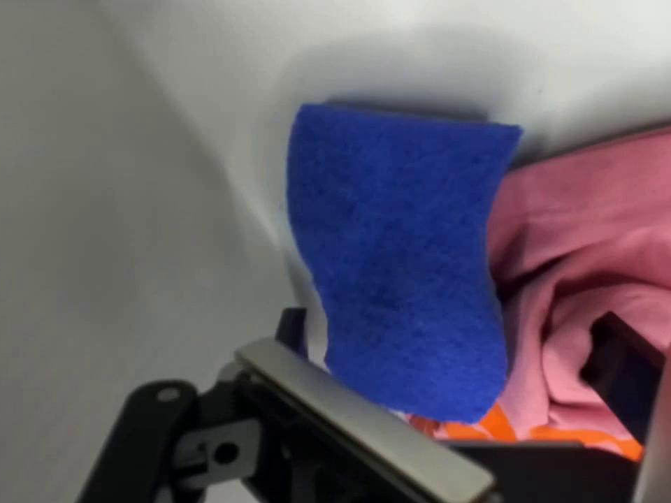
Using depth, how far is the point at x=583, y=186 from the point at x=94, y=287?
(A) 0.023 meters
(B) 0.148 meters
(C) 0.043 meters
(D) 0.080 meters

(B) 0.148 meters

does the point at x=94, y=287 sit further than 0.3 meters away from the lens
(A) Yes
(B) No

(B) No

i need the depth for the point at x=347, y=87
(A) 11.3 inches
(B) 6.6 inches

(B) 6.6 inches

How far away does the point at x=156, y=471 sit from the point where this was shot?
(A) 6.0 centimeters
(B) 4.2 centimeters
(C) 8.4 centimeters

(C) 8.4 centimeters

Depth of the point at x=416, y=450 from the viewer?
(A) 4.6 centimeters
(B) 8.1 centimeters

(B) 8.1 centimeters

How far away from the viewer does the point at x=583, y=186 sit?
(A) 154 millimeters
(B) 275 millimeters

(A) 154 millimeters

